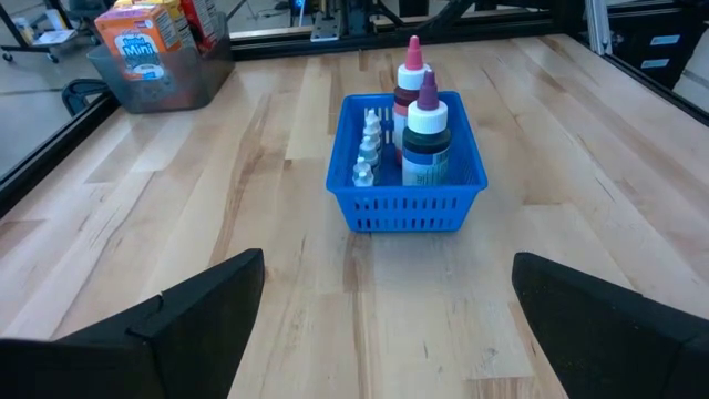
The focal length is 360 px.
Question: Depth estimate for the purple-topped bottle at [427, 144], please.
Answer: Somewhere near 9.9 inches.

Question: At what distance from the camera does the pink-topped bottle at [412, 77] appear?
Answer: It's 11.7 inches away.

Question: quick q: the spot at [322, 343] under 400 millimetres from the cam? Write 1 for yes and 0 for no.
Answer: 1

